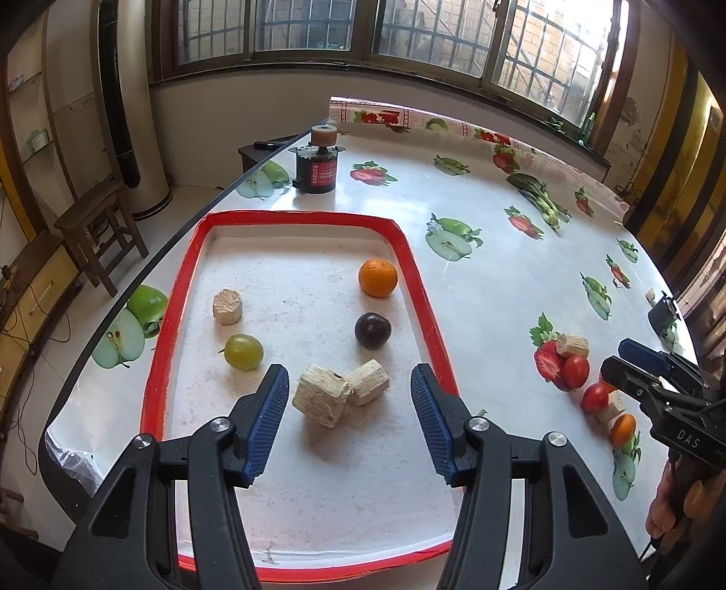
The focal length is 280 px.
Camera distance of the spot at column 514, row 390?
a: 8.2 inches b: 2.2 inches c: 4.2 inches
a

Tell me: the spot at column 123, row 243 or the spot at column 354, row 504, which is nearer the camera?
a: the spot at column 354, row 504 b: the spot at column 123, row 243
a

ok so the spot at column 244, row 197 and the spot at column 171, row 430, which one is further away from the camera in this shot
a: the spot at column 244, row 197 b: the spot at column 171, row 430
a

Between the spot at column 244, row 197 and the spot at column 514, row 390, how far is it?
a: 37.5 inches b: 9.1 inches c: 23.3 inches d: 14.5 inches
d

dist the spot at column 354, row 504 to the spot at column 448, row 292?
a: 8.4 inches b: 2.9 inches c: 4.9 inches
a

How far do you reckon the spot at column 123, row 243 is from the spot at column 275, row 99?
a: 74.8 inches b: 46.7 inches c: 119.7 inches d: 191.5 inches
b

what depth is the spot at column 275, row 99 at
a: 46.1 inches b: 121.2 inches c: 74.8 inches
a

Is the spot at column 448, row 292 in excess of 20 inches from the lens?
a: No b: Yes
a

